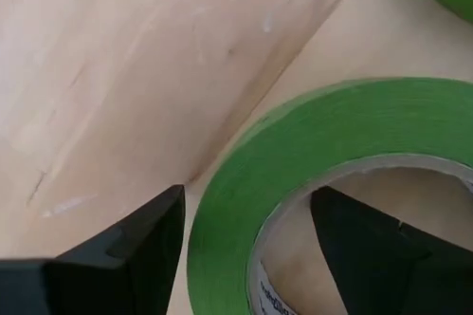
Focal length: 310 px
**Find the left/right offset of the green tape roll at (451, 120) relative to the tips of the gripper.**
Right 1.6 in.

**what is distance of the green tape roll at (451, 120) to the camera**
Approx. 2.7 in.

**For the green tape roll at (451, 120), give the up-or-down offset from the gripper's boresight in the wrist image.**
Up 1.5 in.

